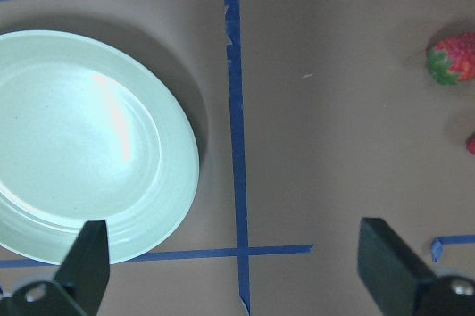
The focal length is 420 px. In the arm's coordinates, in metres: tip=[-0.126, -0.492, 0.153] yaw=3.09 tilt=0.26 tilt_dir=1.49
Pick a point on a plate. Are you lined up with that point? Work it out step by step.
Plate: at (57, 142)
Where the gripper would land: (224, 85)
Error right in the picture ≈ -0.125 m
Error up in the picture ≈ -0.042 m
Picture right, in the arm's axes = (cos(yaw), sin(yaw)) = (cos(3.09), sin(3.09)) = (-0.999, 0.052)
Picture up, in the arm's axes = (-sin(yaw), cos(yaw)) = (-0.052, -0.999)
Move = error right × picture right + error up × picture up = -0.125 × (-0.999, 0.052) + (-0.042) × (-0.052, -0.999) = (0.127, 0.035) m
Target = tip + move = (-0.126, -0.492) + (0.127, 0.035) = (0.001, -0.457) m
Length of the move = √(0.127² + 0.035²) = 0.132 m
Lined up (within 0.02 m)? 0.132 ≥ 0.02, so no
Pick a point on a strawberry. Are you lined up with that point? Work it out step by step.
Strawberry: at (454, 60)
Where the gripper would land: (224, 85)
Error right in the picture ≈ 0.144 m
Error up in the picture ≈ 0.023 m
Picture right, in the arm's axes = (cos(yaw), sin(yaw)) = (cos(3.09), sin(3.09)) = (-0.999, 0.052)
Picture up, in the arm's axes = (-sin(yaw), cos(yaw)) = (-0.052, -0.999)
Move = error right × picture right + error up × picture up = 0.144 × (-0.999, 0.052) + 0.023 × (-0.052, -0.999) = (-0.145, -0.015) m
Target = tip + move = (-0.126, -0.492) + (-0.145, -0.015) = (-0.271, -0.507) m
Length of the move = √((-0.145)² + (-0.015)²) = 0.146 m
Lined up (within 0.02 m)? 0.146 ≥ 0.02, so no
